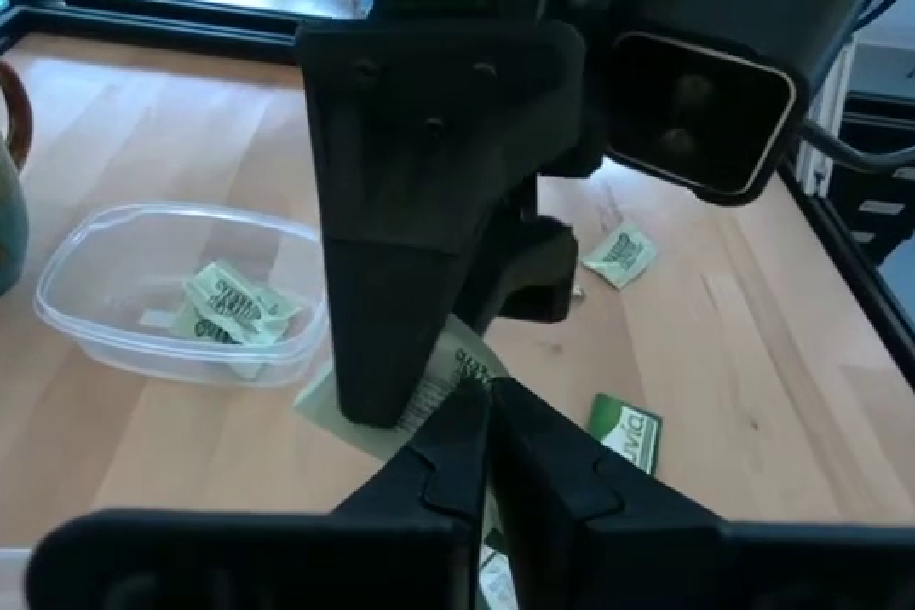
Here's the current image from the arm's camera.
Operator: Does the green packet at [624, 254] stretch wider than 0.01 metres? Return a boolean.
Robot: true
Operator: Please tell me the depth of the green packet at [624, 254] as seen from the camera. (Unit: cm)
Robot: 40.0 centimetres
